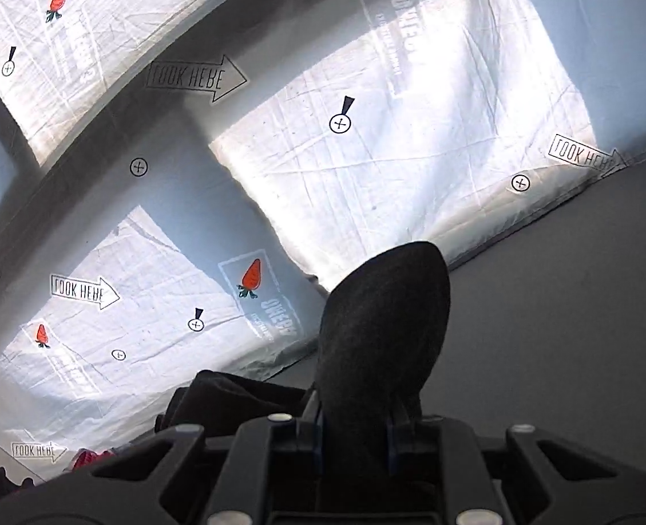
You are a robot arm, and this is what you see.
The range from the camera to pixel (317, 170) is 58.1 cm.
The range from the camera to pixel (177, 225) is 61.5 cm.
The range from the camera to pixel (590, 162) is 57.3 cm.
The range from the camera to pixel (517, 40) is 50.1 cm.
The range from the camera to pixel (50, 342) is 72.0 cm.
